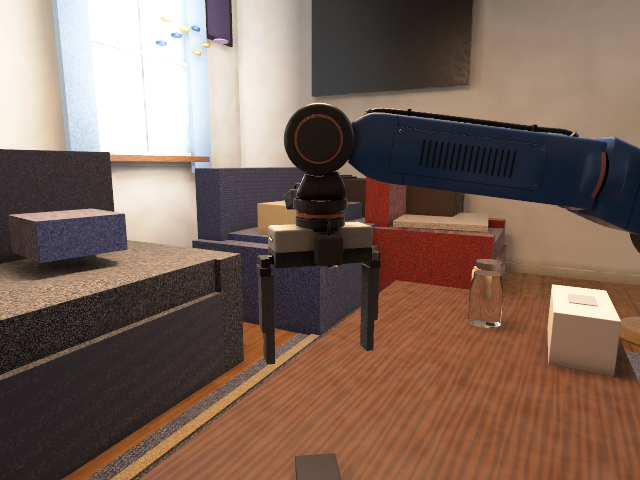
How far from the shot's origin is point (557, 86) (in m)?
3.301

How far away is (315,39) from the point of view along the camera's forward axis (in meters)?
4.051

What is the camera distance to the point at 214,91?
429.9cm

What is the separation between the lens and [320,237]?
516 mm

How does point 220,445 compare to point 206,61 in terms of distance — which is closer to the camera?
point 220,445

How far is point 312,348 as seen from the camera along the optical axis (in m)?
1.096

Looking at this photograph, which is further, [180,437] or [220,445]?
[180,437]

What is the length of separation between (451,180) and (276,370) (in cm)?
154.4

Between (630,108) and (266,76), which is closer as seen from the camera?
(630,108)

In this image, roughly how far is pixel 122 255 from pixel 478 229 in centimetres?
204.8

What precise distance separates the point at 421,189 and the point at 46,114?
2648mm

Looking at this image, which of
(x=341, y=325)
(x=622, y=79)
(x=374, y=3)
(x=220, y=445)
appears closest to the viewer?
(x=220, y=445)

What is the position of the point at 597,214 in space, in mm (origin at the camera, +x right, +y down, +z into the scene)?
(325, -30, 503)

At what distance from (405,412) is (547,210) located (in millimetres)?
3181

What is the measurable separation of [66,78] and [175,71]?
107.0 centimetres

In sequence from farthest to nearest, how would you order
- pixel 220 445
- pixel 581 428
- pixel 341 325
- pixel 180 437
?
pixel 180 437
pixel 341 325
pixel 581 428
pixel 220 445

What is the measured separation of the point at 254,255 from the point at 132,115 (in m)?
1.861

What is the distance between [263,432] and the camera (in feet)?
2.471

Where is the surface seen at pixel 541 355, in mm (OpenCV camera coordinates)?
(546, 285, 1060)

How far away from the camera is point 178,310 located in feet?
5.168

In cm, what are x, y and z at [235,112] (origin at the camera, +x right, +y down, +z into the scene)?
(-90.7, -136.9, 461.3)

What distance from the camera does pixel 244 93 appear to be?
4.611m

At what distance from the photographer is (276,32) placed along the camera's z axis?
432.5 centimetres
